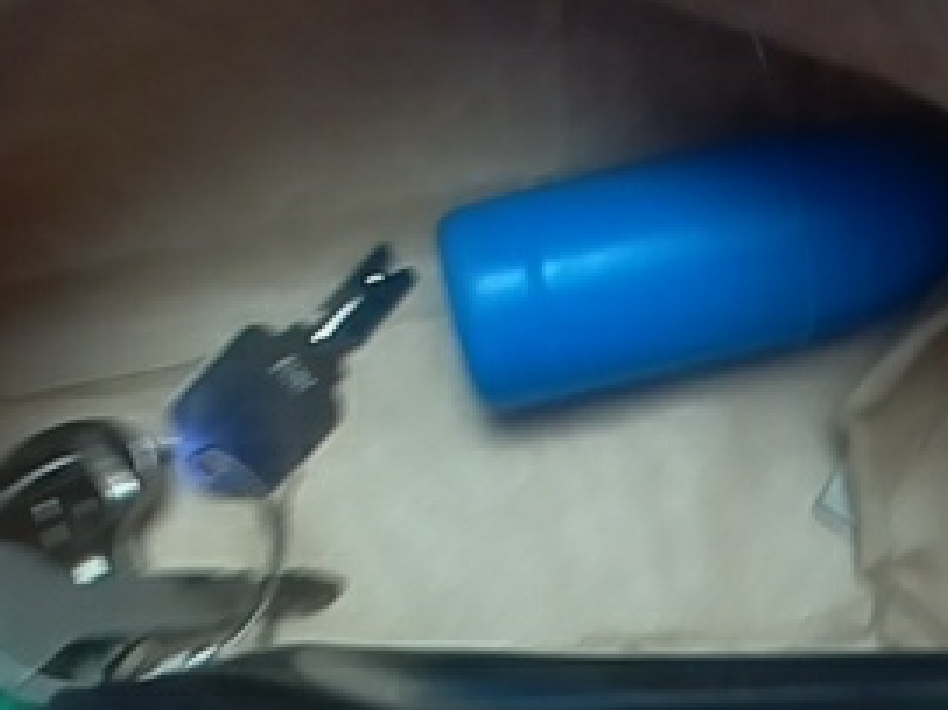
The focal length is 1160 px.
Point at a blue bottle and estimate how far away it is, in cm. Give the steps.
Position in the image: (757, 246)
Opposite edges: (763, 137), (811, 342)
Size in the image = sqrt((811 - 763)**2 + (342 - 137)**2) = 211 px
True size ~ 3.5 cm
Depth = focal length * true size / size in the image = 1160 * 3.5 / 211 = 19.2 cm
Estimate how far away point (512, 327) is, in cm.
18.2
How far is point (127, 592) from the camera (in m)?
0.188
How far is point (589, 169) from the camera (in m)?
0.202
